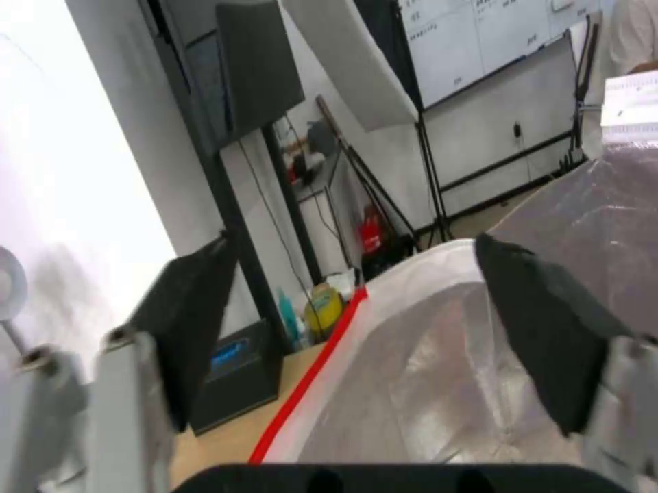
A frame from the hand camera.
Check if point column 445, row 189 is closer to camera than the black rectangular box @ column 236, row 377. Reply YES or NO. NO
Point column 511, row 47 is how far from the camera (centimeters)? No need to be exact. Depth: 243cm.
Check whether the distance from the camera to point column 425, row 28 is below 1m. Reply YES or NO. NO
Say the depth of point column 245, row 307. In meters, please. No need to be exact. That's 1.00m.
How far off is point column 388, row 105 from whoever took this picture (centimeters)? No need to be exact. Close to 163cm.
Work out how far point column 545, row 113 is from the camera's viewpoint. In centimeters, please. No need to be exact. About 273cm.
